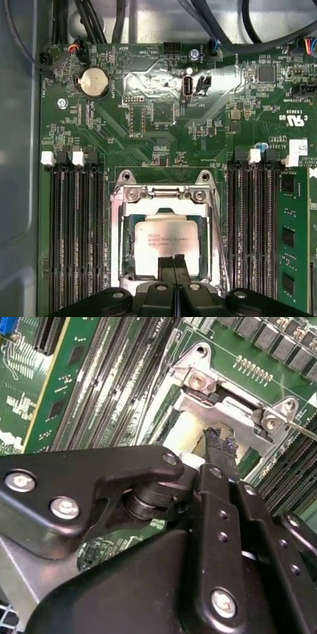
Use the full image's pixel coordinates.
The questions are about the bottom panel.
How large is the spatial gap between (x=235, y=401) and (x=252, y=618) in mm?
109

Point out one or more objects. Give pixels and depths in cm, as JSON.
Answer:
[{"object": "cover", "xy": [224, 410], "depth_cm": 15.1}]

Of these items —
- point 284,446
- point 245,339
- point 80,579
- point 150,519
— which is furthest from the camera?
point 284,446

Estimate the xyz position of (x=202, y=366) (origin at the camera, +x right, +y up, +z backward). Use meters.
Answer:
(0.022, 0.055, -0.154)

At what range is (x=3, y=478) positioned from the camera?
2.83 inches

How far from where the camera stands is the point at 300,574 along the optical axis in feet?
0.262

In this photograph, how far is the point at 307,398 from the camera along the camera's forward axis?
15.9cm

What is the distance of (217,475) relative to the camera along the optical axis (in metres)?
0.127

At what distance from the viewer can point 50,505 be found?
71 millimetres

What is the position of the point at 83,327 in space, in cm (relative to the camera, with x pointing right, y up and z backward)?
(-3.2, 6.3, -13.5)

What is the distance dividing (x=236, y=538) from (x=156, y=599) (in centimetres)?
3.0

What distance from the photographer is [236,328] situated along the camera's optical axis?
14.2cm

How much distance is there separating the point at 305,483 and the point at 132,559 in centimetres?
14.8

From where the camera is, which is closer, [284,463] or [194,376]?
[194,376]

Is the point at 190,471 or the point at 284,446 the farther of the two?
the point at 284,446

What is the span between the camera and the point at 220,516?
91mm

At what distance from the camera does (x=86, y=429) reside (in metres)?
0.178

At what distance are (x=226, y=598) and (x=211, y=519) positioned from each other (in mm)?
27
